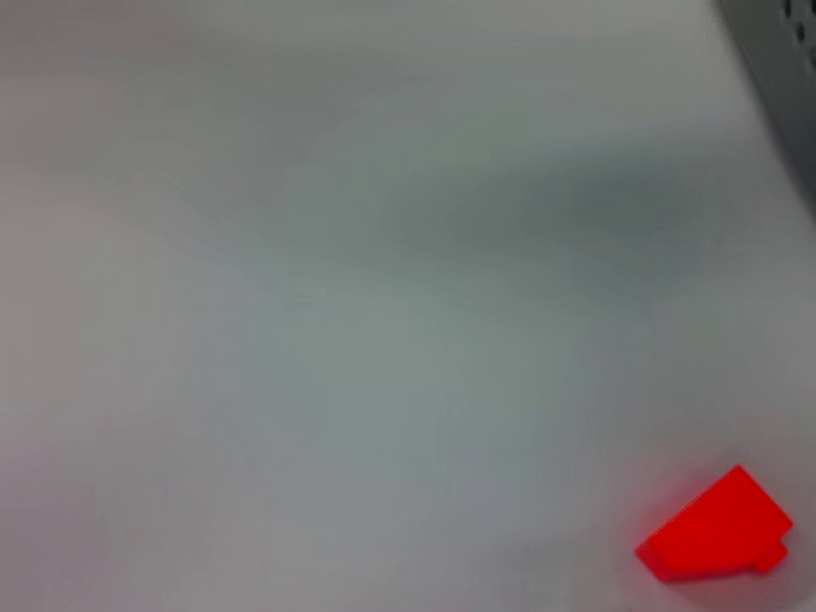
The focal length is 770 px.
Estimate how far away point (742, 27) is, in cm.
26.4
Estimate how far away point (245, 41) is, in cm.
29.9
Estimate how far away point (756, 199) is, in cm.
25.6
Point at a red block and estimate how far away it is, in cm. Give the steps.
Position in the image: (729, 532)
Opposite edges: (678, 579), (773, 501)
Apparent span = √((773 − 678)² + (579 − 501)²) = 123 px
True span ≈ 3.1 cm
Depth = focal length × true span / apparent span = 770 × 3.1 / 123 = 19.4 cm
